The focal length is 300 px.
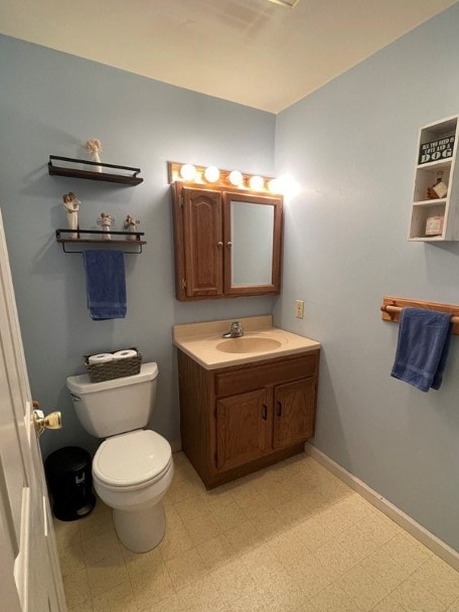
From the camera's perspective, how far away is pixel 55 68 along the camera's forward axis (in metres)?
1.65

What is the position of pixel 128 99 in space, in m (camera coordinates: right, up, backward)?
(-0.56, 1.15, -1.82)

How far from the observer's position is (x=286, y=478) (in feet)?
6.28

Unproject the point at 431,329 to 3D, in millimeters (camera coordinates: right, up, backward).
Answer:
(908, -111, -1323)

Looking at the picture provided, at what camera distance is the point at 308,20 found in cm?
137

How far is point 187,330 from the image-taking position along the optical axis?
2.10 metres

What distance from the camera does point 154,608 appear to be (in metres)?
1.20

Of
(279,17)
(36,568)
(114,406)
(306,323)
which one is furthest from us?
(306,323)

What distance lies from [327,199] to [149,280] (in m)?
1.20

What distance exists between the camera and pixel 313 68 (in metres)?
1.71

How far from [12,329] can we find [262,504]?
1.61 m

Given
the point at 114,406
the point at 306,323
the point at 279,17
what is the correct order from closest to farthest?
the point at 279,17
the point at 114,406
the point at 306,323

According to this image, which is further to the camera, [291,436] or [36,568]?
[291,436]

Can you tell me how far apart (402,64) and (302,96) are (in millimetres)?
665

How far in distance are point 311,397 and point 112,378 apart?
1.26 metres

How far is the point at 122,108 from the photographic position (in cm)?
181

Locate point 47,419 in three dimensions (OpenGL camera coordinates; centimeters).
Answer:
(-53, -33, -89)

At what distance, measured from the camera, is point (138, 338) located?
1972mm

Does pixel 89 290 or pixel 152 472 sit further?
pixel 89 290

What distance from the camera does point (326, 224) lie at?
1.89 metres

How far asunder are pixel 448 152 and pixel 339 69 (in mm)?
884

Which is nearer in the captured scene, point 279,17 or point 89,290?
point 279,17

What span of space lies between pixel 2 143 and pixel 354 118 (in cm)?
178
